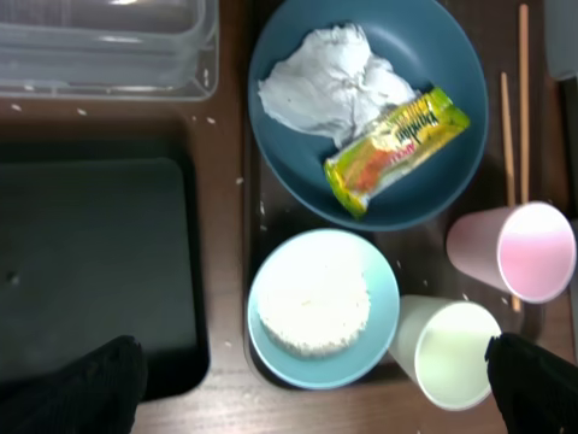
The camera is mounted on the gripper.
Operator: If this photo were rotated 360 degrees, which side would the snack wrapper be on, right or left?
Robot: Right.
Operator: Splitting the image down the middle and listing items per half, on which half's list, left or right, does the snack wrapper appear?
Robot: Right.
